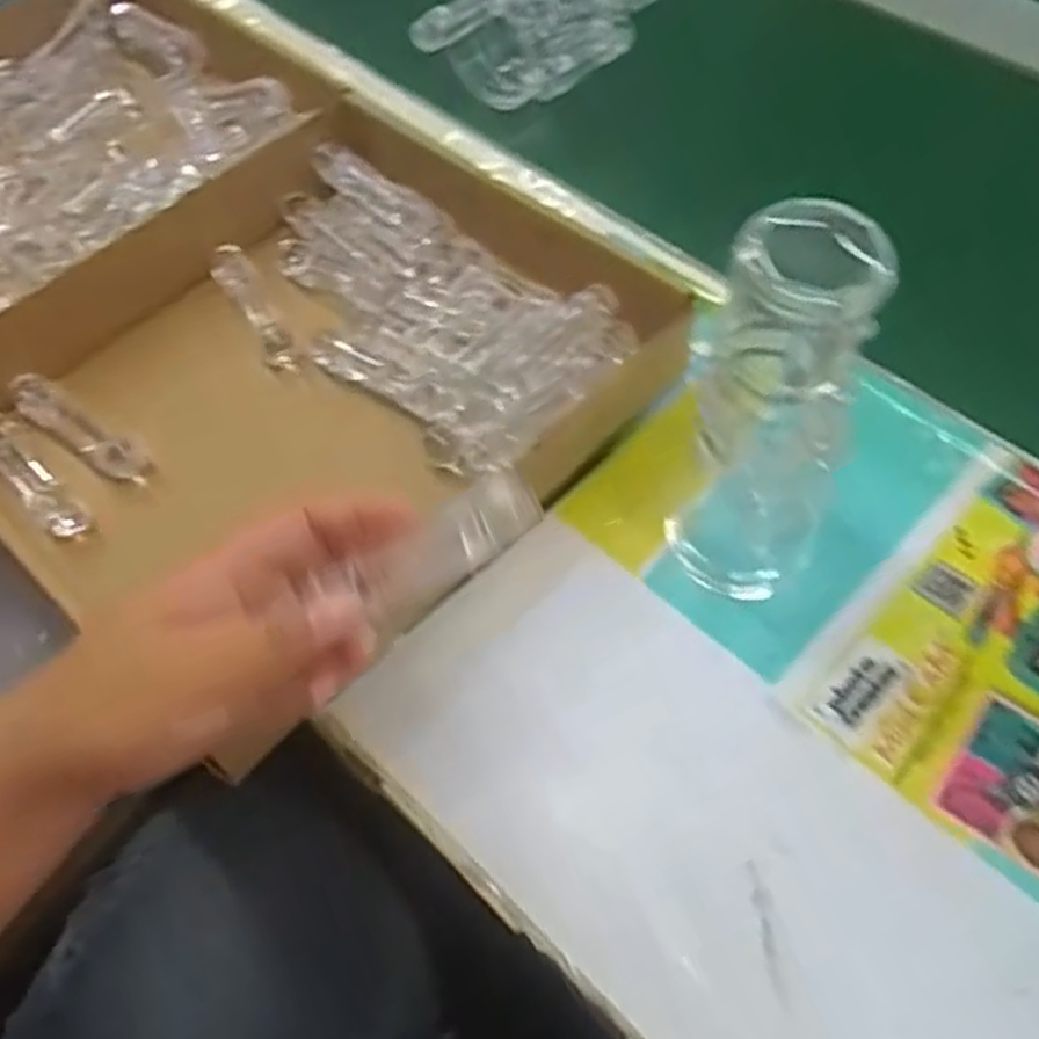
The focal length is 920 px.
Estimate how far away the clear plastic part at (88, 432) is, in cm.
49.5
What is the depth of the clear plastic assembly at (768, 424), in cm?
37.2
